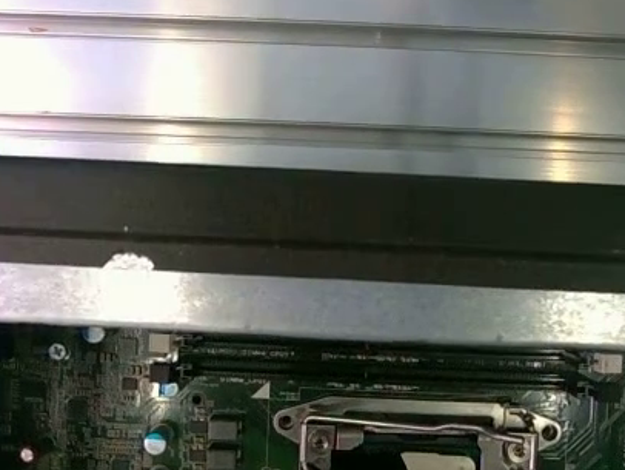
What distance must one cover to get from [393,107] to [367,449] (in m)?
0.131

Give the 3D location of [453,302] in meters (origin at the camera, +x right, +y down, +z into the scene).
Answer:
(0.016, 0.008, 0.068)

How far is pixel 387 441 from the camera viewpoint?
0.213 m

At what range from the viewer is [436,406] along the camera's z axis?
217 millimetres

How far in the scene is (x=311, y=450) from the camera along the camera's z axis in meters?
0.215

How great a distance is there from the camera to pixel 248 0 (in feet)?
0.799

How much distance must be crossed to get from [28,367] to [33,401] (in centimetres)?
1.2

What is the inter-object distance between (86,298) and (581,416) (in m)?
0.201

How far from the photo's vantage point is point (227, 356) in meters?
0.215

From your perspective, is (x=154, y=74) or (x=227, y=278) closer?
(x=227, y=278)

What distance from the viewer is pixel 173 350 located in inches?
8.10

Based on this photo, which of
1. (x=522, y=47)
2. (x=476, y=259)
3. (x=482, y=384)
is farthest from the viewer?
(x=522, y=47)

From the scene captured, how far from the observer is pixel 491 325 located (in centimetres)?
6.9

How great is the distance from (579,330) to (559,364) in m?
0.155

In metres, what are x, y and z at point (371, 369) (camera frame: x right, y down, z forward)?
(0.021, 0.048, 0.218)

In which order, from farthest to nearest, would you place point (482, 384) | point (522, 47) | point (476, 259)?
1. point (522, 47)
2. point (482, 384)
3. point (476, 259)

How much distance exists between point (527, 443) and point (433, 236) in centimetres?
17.4

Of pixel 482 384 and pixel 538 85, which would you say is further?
pixel 538 85

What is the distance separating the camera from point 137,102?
0.801 feet

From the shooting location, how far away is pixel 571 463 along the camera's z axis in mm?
217

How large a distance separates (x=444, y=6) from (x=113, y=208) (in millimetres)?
208

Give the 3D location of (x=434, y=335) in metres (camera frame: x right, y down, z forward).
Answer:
(0.014, 0.011, 0.069)

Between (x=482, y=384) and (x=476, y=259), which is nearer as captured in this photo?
(x=476, y=259)
